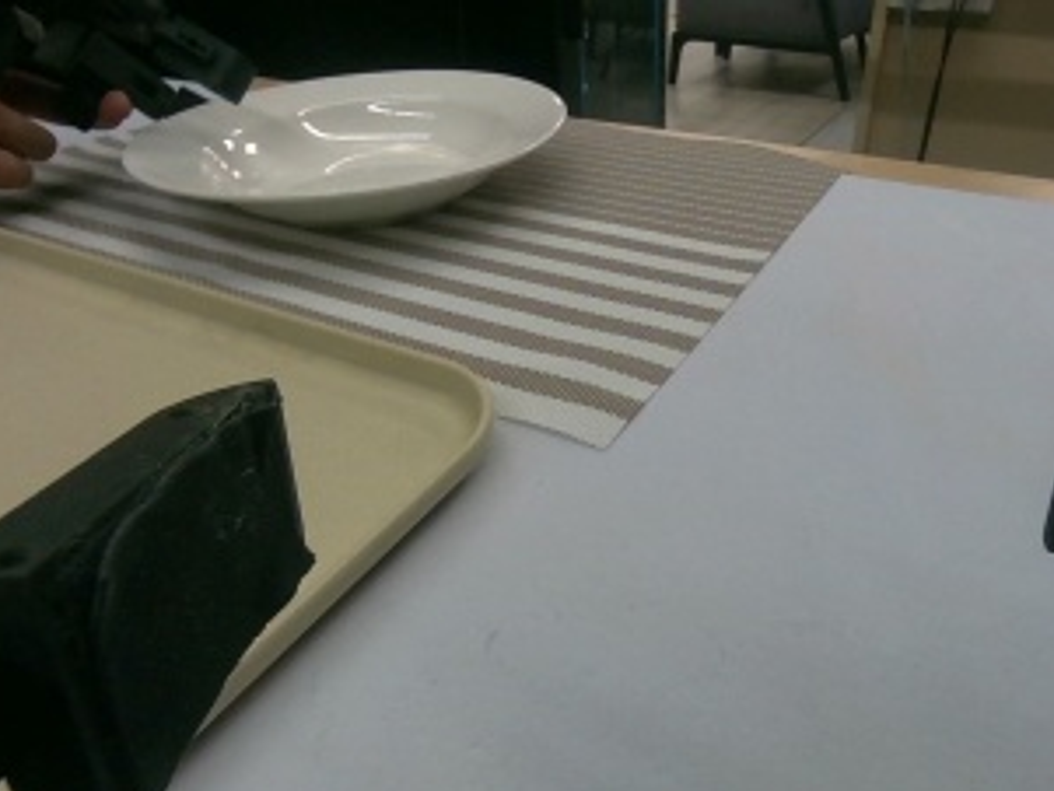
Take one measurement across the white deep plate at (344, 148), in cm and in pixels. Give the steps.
Real span ≈ 19.0 cm
Edge pixels: (128, 167), (550, 134)
Span in pixels = √((550 - 128)² + (167 - 134)²) = 423 px
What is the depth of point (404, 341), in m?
0.28
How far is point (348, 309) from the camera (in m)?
0.30
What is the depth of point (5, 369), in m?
0.26
